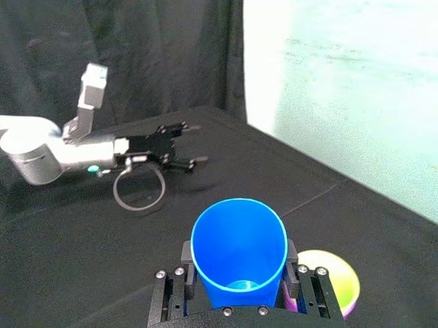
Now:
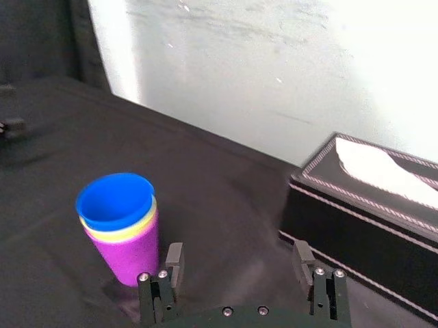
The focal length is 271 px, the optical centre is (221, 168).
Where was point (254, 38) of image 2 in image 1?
[421, 84]
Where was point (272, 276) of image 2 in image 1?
out of view
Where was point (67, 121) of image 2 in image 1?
[222, 153]
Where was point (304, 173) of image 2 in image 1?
out of view
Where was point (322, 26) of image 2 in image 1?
out of view
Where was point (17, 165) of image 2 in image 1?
[188, 191]
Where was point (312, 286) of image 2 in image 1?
on the gripper
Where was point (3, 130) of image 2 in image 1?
[191, 166]
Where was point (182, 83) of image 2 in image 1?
[319, 120]
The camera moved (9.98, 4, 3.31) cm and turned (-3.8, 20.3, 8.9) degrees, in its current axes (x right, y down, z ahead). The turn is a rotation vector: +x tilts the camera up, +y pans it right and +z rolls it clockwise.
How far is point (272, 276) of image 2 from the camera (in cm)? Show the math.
In image 1: out of view, so can't triangulate
Depth: about 28.7 cm
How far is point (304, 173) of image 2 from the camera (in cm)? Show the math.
In image 1: out of view, so can't triangulate
Depth: about 28.1 cm
